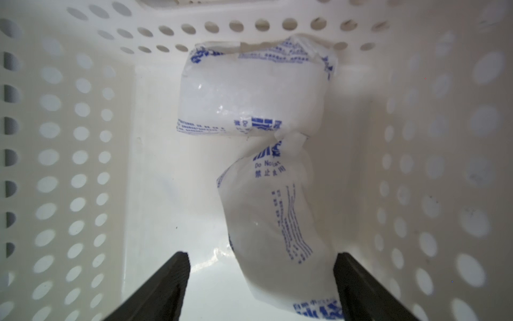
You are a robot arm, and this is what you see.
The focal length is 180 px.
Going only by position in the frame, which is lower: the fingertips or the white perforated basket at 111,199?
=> In the frame, the fingertips appear lower than the white perforated basket at 111,199.
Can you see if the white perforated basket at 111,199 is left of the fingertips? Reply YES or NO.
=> YES.
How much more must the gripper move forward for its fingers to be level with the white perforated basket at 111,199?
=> 4.8 cm in the pointing direction.
